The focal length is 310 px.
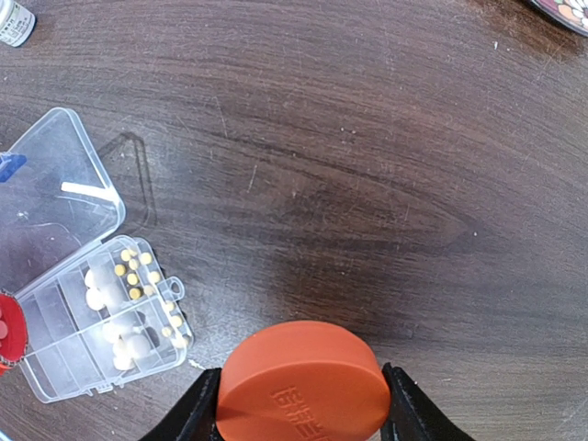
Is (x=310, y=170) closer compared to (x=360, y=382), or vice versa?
(x=360, y=382)

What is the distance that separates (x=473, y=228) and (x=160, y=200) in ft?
0.492

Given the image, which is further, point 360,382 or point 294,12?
point 294,12

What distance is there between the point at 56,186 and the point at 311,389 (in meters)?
0.170

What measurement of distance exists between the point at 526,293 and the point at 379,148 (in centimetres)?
11.0

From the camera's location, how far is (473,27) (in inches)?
5.16

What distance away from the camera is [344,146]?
0.135m

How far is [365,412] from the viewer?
0.075 meters

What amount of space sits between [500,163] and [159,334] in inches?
7.27

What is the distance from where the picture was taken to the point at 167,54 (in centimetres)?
13.9

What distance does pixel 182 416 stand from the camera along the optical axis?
6.4 cm

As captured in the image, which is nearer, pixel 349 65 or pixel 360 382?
pixel 360 382

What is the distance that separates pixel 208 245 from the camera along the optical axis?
13.8cm

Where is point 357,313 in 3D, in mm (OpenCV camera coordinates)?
(27, 43, 135)

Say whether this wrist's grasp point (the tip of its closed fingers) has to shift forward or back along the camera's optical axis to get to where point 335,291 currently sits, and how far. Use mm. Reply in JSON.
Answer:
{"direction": "forward", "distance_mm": 43}

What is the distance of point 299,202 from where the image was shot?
0.446ft

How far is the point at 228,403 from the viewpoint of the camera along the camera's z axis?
70 millimetres

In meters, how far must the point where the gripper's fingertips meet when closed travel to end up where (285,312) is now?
0.047

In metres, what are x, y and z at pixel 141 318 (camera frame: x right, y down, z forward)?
(-0.075, 0.048, 0.130)

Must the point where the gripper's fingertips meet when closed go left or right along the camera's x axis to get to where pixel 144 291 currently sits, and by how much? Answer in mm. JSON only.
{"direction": "left", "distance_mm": 72}

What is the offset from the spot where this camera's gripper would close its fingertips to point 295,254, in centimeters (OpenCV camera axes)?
(-0.3, -3.9, 4.4)

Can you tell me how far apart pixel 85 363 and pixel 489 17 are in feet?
0.975

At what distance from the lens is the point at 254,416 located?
0.072m

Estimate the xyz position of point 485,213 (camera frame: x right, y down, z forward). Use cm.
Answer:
(9.0, -0.2, 13.2)

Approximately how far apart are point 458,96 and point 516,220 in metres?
0.068
